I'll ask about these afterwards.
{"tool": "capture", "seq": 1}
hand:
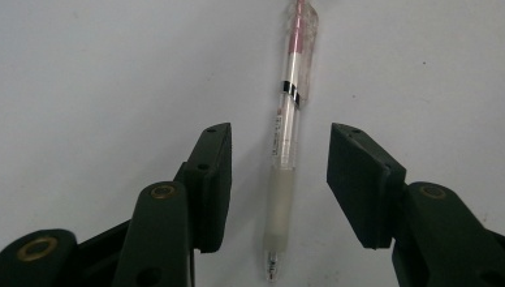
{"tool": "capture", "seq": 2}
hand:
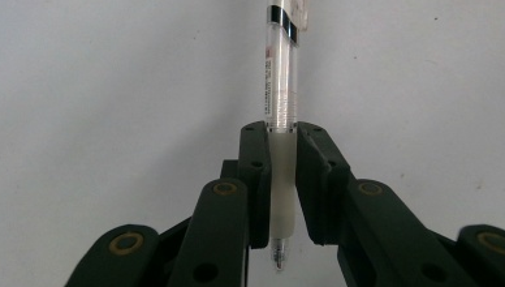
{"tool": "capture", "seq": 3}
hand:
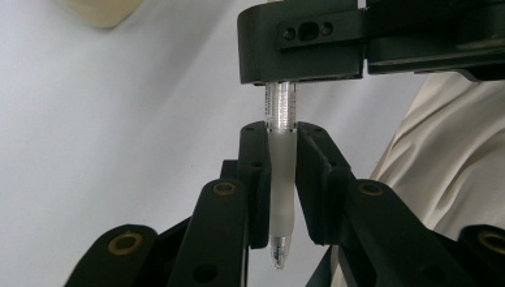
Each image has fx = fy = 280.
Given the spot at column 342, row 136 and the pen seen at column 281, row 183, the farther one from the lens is the spot at column 342, row 136.
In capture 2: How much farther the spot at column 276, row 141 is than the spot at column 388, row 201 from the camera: 27 mm.
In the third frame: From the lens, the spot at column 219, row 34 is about 210 mm away.
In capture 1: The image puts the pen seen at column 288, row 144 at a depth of 144 mm.
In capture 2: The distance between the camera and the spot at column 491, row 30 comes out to 134 mm.
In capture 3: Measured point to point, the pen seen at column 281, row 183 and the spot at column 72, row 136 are 163 mm apart.
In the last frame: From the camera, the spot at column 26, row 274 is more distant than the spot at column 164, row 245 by 123 mm.
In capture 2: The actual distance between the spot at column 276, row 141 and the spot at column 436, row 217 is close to 105 mm.
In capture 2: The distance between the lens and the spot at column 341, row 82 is 134 mm.
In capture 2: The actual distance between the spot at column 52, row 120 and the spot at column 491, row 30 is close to 214 mm.
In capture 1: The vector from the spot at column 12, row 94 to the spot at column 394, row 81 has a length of 200 mm.
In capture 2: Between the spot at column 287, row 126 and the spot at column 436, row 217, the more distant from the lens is the spot at column 436, row 217.
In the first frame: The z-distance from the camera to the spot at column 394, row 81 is 149 mm.
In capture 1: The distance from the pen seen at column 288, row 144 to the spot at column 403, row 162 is 62 mm.
